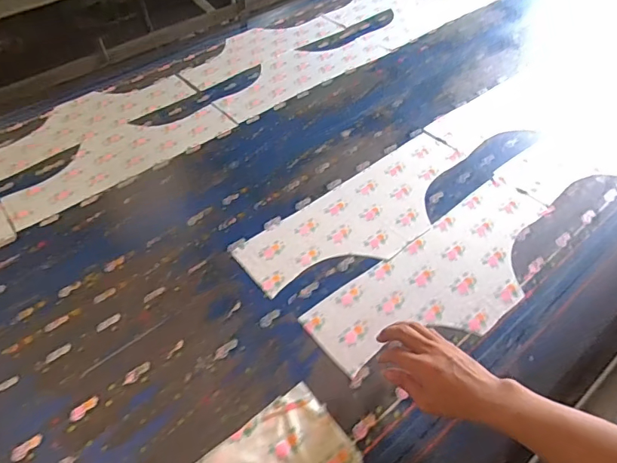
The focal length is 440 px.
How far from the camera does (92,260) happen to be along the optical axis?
757 millimetres

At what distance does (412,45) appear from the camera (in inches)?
46.13

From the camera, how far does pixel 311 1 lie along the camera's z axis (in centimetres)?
141.3

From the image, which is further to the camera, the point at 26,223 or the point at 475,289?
the point at 26,223

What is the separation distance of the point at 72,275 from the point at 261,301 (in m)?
0.327

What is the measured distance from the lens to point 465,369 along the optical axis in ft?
1.684

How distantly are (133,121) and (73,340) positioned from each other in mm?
558

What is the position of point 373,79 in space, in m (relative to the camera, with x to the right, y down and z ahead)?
(0.158, -0.368, 1.075)

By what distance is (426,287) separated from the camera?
26.96 inches

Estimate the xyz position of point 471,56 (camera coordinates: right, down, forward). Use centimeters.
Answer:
(40.9, -43.9, 111.7)

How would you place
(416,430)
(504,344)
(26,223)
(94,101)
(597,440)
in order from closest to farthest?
1. (597,440)
2. (416,430)
3. (504,344)
4. (26,223)
5. (94,101)

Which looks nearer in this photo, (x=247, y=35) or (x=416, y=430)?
(x=416, y=430)

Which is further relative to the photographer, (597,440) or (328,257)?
(328,257)

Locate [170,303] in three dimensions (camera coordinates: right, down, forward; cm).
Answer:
(-21.5, 11.2, 68.8)

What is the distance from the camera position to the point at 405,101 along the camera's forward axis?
101.2 centimetres

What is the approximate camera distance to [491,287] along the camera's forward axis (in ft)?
2.230

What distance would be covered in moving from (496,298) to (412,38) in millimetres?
813

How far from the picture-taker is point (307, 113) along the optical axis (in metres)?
1.003

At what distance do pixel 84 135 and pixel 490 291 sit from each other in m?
0.898

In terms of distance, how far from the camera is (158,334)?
0.656 metres

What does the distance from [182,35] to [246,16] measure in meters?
0.209

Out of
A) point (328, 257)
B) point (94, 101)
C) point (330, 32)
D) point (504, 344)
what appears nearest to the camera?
point (504, 344)

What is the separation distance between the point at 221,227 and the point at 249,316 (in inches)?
7.52
